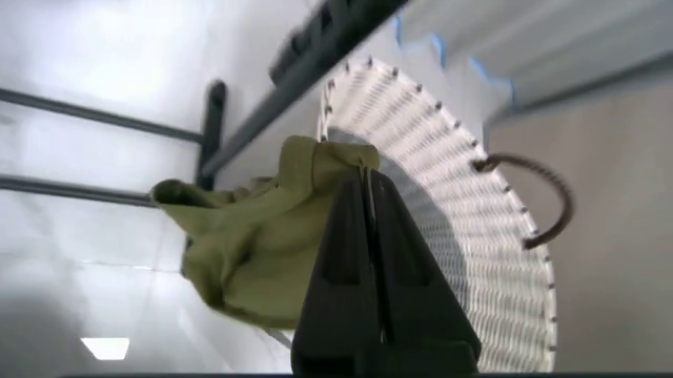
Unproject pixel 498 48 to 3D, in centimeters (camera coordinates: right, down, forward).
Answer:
(51.3, -44.2, 105.6)

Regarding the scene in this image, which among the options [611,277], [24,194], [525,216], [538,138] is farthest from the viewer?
[538,138]

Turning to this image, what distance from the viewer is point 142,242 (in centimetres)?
62.9

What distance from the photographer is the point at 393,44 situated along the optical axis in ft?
3.356

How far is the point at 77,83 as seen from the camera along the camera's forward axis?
0.608 m

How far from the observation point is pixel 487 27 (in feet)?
3.155

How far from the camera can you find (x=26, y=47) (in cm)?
58.2

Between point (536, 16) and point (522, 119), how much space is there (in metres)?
0.314

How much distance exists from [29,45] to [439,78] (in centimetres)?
101.7

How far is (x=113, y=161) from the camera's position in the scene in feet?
2.033

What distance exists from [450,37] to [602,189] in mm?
605

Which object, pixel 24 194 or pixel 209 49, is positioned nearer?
pixel 24 194

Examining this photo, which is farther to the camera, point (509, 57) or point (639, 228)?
point (509, 57)

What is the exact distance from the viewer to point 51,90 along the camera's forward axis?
0.589 metres

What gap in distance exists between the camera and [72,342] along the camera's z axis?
1.828 ft

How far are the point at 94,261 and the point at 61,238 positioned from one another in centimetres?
6.3

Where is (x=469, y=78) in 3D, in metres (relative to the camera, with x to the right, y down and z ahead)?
(0.468, -0.389, 1.179)

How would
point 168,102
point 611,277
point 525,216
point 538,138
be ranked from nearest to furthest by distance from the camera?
point 525,216
point 168,102
point 611,277
point 538,138

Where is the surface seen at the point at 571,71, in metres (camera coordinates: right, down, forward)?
(0.754, -0.378, 1.073)

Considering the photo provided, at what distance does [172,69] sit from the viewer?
0.688 meters

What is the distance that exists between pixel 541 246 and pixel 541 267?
3.1cm

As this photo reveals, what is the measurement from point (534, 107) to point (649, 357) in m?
0.728

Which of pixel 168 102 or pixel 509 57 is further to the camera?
pixel 509 57
